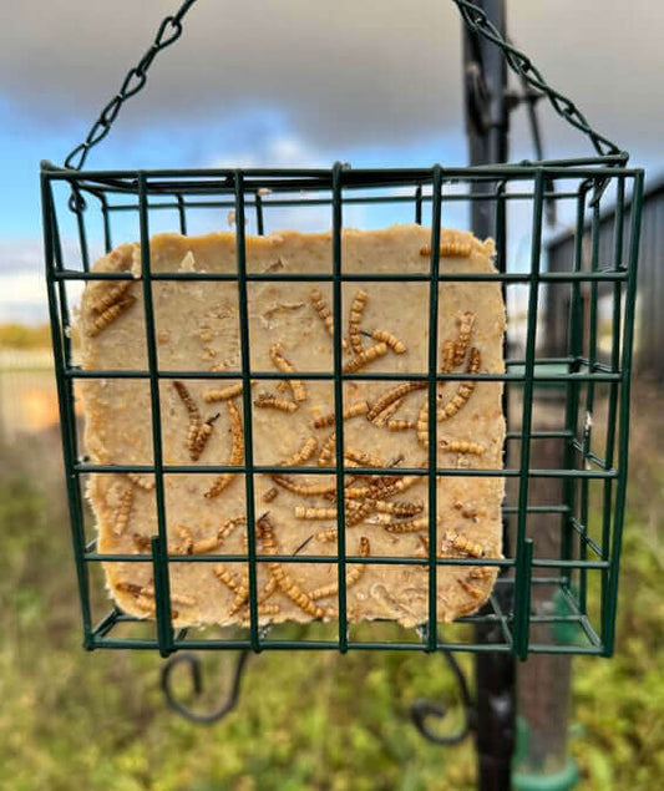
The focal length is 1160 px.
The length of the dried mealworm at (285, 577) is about 3.0 centimeters.
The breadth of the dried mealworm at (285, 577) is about 0.4 centimeters.
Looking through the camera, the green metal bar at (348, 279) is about 27.6 centimeters away.
